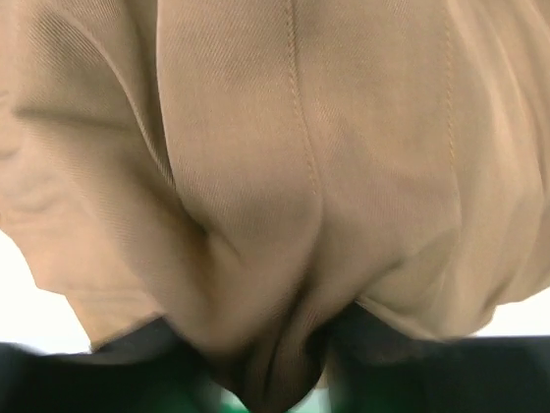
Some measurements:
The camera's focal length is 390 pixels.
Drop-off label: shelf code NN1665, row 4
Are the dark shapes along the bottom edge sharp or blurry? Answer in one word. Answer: Blurry
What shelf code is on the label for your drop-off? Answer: NN1665
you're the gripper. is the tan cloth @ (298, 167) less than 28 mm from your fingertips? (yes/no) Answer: No
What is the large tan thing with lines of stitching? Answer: It is a piece of folded fabric, possibly a garment.
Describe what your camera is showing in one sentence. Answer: A piece of tan fabric with stitched seams hangs close to the camera, bunched together between dark gripper fingers at the bottom, with a bright white background behind it.
